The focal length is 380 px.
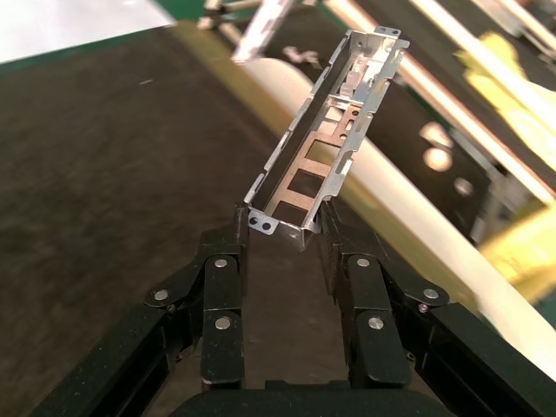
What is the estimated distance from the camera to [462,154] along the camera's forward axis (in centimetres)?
154.5

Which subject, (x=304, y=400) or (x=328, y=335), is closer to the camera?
(x=304, y=400)

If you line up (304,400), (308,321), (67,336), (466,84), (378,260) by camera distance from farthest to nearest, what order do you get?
(466,84) → (308,321) → (67,336) → (378,260) → (304,400)

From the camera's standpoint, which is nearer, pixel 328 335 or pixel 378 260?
pixel 378 260

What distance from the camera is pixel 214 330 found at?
0.302ft

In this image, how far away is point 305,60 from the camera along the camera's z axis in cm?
129.5

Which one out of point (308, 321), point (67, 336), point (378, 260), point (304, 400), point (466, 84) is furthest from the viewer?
point (466, 84)

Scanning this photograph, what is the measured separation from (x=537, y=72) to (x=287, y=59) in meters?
0.77

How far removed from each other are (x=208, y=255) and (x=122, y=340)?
0.04 metres

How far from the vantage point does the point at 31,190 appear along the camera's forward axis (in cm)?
24.6

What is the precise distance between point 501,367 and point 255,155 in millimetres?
300

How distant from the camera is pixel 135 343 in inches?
3.48

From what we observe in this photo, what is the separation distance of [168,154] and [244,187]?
72mm

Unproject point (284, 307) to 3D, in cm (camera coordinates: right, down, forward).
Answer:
(0.5, 7.7, 29.2)

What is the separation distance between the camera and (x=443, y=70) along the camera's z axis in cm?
85.9

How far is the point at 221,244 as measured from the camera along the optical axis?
0.427 feet

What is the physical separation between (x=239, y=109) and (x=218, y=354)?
324 mm

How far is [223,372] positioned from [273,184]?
0.11 m

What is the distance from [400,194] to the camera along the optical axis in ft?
1.71

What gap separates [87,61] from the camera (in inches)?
12.82

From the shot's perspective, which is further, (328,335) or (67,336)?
(328,335)

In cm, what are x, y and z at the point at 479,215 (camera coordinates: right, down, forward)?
(73.0, 2.7, 139.3)

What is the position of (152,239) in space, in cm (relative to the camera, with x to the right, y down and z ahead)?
(-9.2, 2.3, 27.2)
